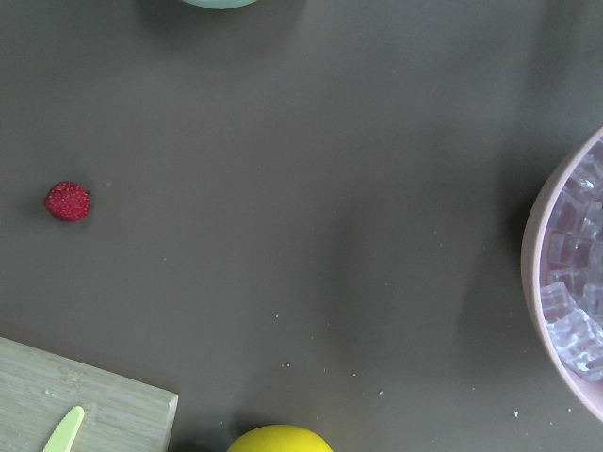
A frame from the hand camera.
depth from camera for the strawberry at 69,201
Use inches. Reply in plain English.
From the lens, the strawberry at 69,201 is about 13.1 in away.
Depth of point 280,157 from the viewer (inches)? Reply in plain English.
Point 280,157 is at a depth of 13.1 in.
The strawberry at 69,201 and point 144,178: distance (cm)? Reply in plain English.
distance from the strawberry at 69,201 to point 144,178 is roughly 5.8 cm
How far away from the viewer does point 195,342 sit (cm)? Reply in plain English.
The estimated depth of point 195,342 from the camera is 35.2 cm.
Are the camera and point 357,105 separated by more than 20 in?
No
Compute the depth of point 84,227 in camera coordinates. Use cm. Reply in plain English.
In camera coordinates, point 84,227 has a depth of 35.8 cm.
